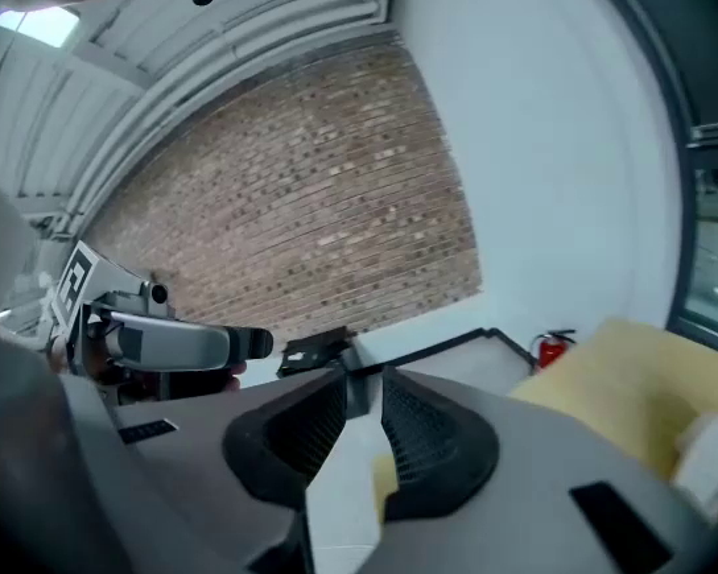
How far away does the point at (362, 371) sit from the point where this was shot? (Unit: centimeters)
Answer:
Depth: 151.0 cm.
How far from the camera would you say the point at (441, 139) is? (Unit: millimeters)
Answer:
Close to 1082 mm.
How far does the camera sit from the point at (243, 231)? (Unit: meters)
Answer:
I'd say 1.283 m.
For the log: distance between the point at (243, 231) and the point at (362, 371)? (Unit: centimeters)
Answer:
roughly 137.2 cm
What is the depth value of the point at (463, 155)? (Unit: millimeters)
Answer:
The depth is 1010 mm.
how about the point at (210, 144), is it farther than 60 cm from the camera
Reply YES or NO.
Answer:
YES
